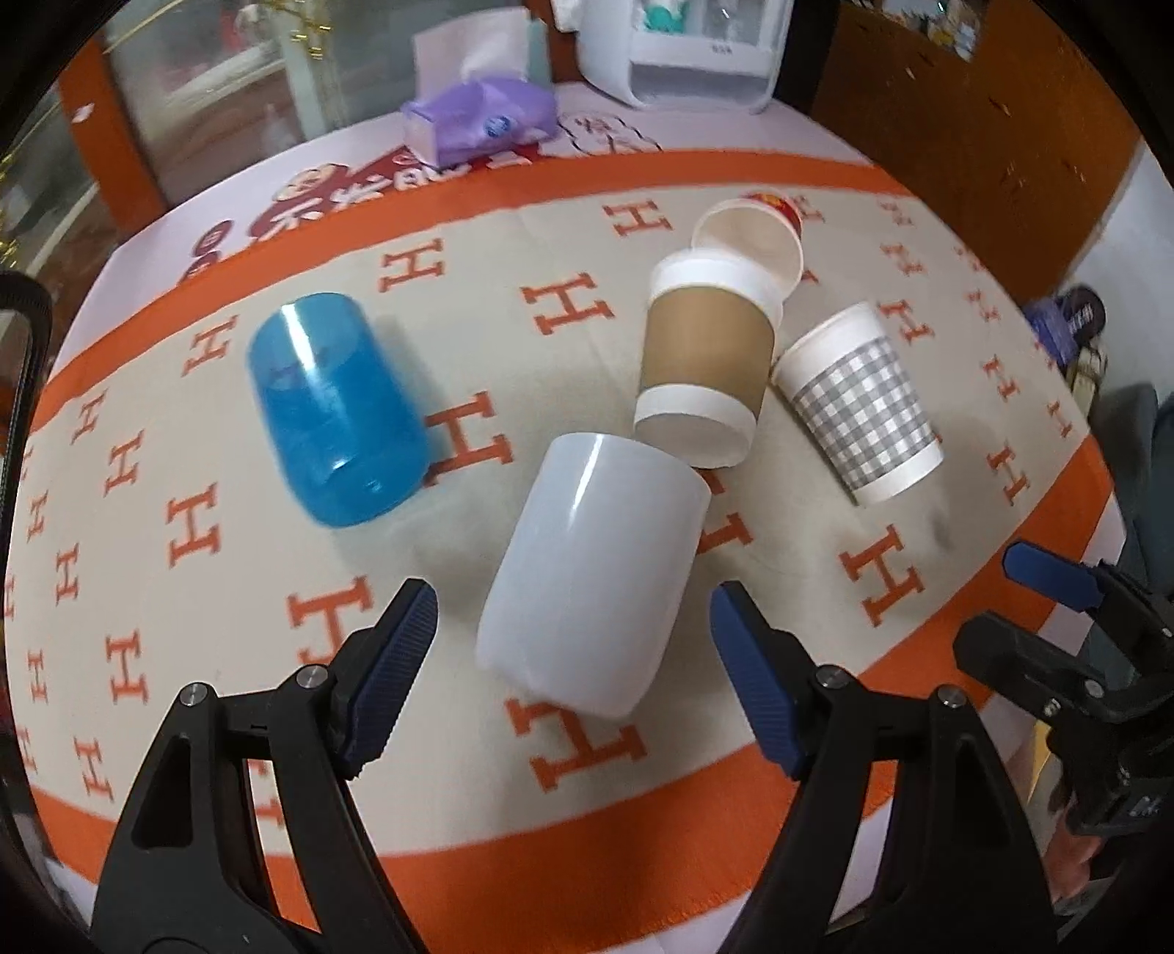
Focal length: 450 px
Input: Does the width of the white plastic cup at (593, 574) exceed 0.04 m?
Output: yep
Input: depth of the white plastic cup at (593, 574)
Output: The white plastic cup at (593, 574) has a depth from the camera of 13.8 cm.
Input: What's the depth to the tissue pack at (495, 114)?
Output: The depth of the tissue pack at (495, 114) is 32.8 cm.
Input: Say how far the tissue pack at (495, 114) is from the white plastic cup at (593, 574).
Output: Taking depth into account, the tissue pack at (495, 114) and the white plastic cup at (593, 574) are 41.7 cm apart.
